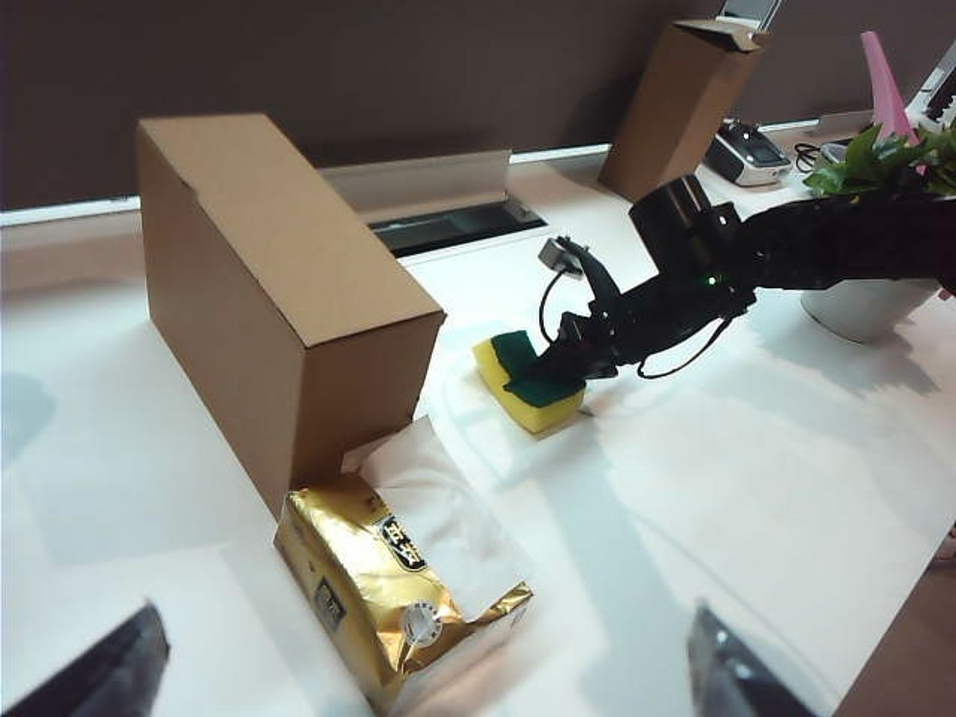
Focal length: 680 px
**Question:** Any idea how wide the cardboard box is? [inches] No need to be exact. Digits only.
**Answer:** 10

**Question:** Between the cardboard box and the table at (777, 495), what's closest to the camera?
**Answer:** cardboard box

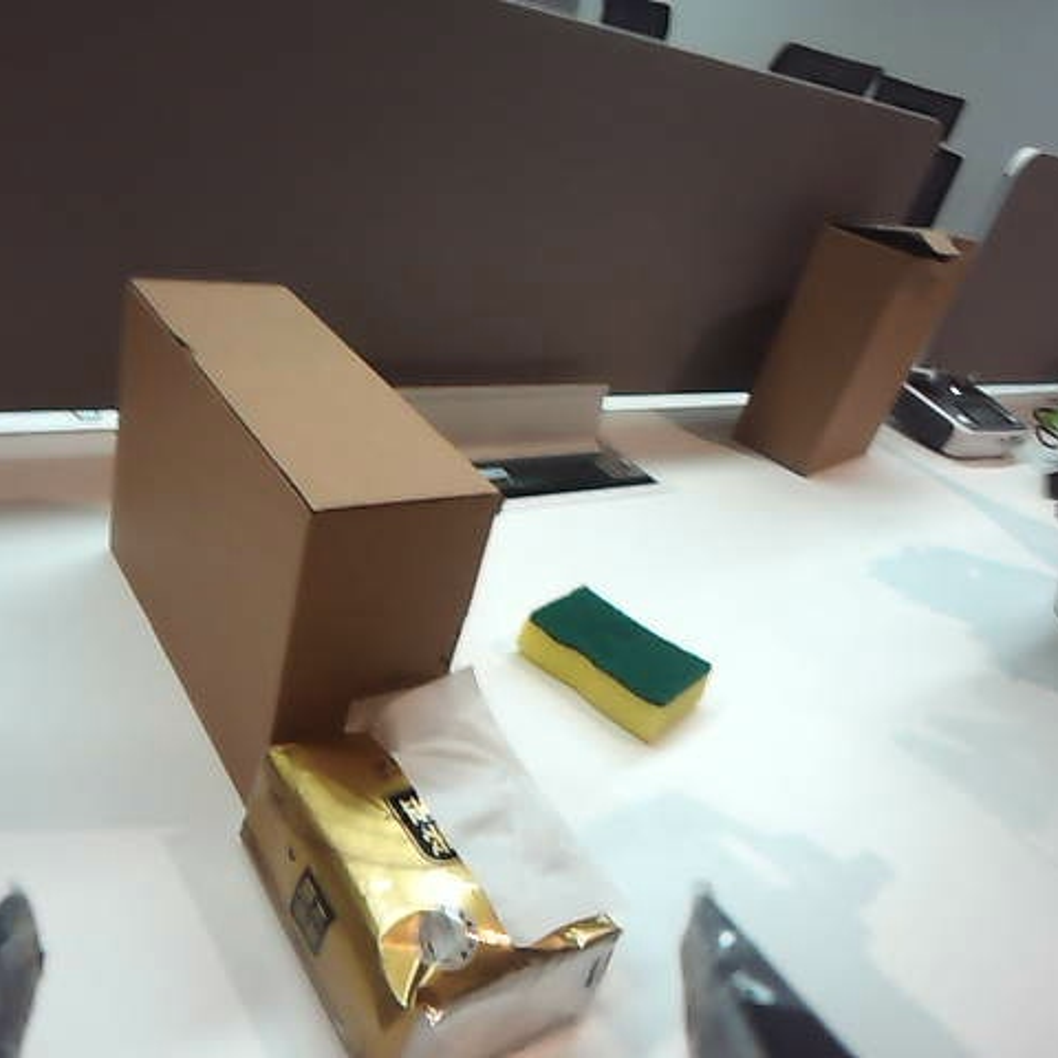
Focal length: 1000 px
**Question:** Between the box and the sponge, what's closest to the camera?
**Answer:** box

